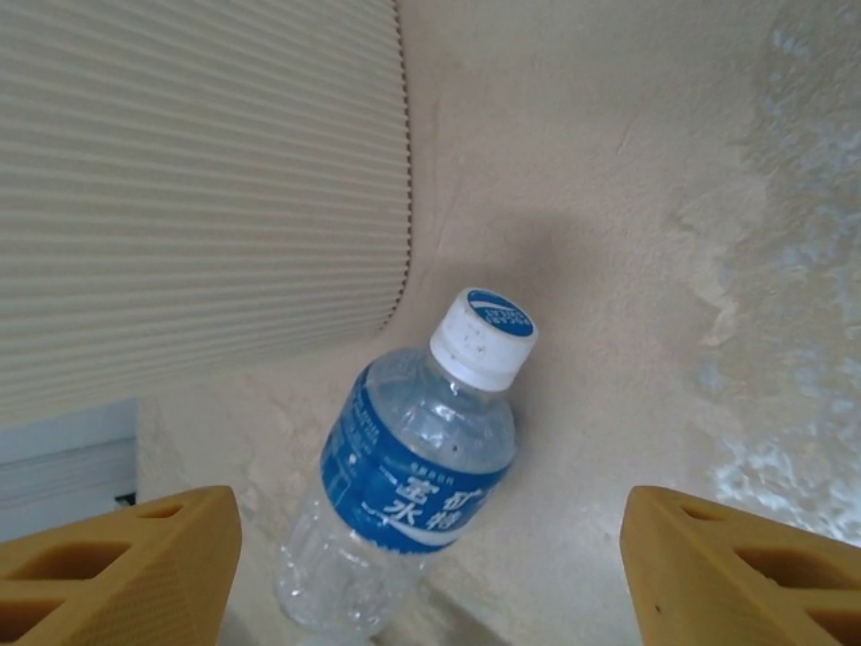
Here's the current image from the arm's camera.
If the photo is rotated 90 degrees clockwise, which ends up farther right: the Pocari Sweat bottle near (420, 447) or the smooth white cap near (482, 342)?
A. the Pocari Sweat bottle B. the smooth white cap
B.
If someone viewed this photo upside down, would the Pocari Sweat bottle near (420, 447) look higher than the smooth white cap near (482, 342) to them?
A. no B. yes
B.
